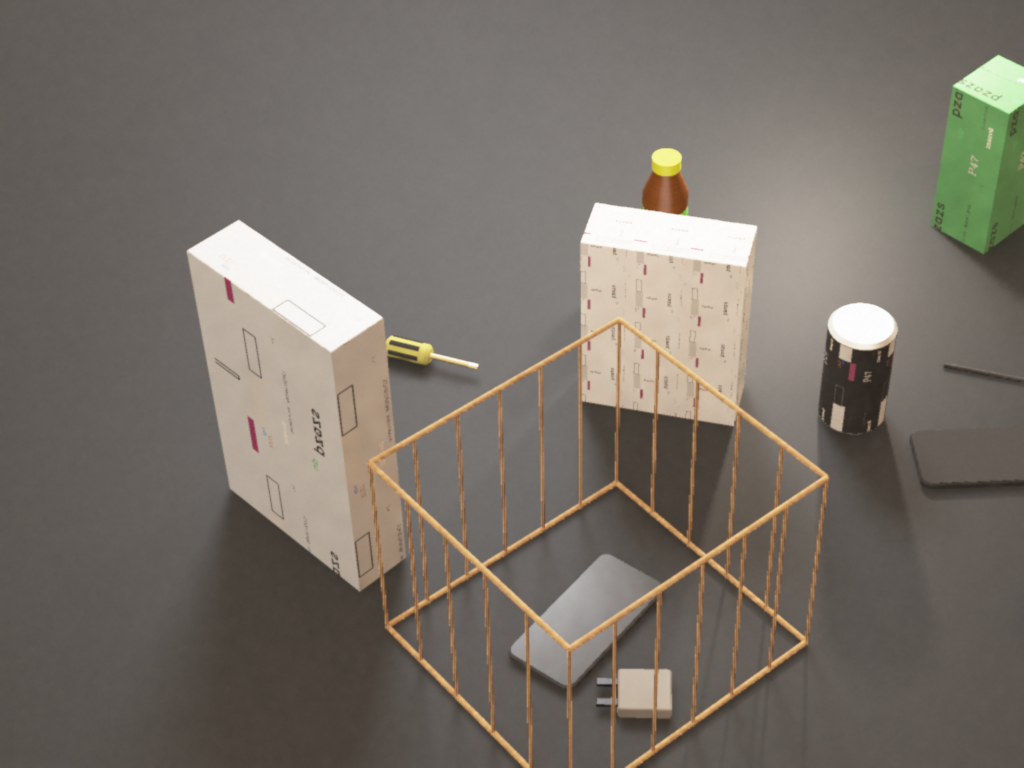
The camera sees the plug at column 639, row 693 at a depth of 5.5 feet.
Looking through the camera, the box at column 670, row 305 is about 6.1 feet away.
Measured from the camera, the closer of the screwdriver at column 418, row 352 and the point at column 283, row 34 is the screwdriver at column 418, row 352.
